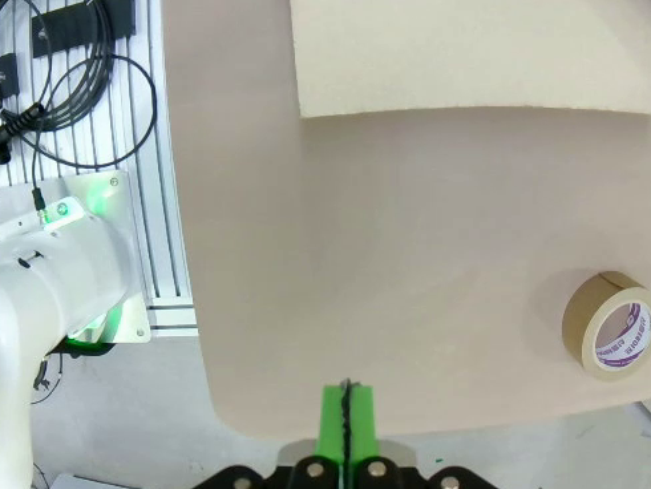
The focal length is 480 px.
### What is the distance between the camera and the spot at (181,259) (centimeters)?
59.7 centimeters

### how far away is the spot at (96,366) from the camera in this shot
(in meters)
1.494 meters

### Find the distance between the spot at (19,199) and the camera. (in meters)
0.559 meters

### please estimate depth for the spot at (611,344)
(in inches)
18.5 inches

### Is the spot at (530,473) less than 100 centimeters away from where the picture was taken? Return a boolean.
false

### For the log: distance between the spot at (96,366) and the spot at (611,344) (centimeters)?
155.9 centimeters

